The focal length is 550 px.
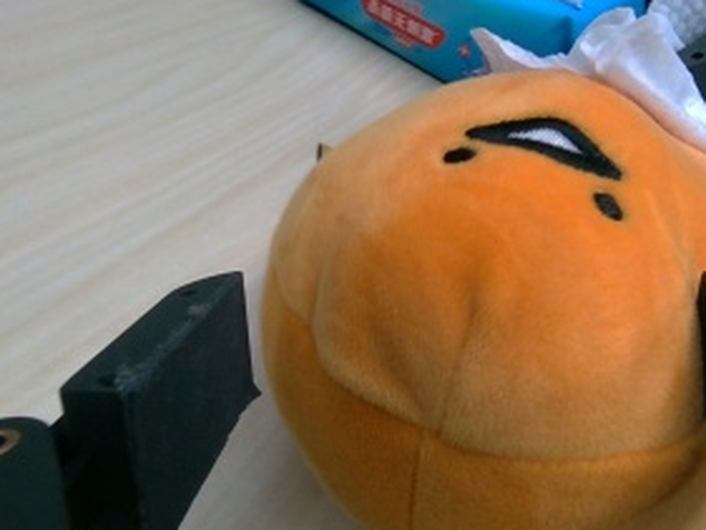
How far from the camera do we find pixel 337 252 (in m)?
0.086

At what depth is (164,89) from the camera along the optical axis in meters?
0.270

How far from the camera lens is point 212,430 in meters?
0.088

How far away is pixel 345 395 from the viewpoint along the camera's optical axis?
3.32 inches

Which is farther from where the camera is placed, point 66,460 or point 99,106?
point 99,106

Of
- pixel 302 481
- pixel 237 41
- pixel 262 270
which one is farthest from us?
pixel 237 41

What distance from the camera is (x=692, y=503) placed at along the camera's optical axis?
0.261 ft

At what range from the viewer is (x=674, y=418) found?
0.246 feet

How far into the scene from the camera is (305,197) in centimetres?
10.1

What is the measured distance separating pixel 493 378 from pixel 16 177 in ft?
0.681

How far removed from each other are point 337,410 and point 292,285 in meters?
0.023

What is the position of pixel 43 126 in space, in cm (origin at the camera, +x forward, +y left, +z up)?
(23.9, 12.5, 5.7)

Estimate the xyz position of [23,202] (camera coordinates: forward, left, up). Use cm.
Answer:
(20.8, 11.5, 2.2)

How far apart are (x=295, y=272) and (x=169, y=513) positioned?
4.0 cm

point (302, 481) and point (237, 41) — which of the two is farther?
point (237, 41)

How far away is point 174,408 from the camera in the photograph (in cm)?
7.6

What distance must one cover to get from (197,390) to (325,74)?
0.827 feet

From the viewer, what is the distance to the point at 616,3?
0.278 meters

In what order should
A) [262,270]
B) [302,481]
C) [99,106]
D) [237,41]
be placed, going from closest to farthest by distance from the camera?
[302,481], [262,270], [99,106], [237,41]

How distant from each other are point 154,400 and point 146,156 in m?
0.185

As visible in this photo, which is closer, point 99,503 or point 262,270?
point 99,503

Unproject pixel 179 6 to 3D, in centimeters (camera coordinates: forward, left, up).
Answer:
(33.4, 10.1, 15.2)
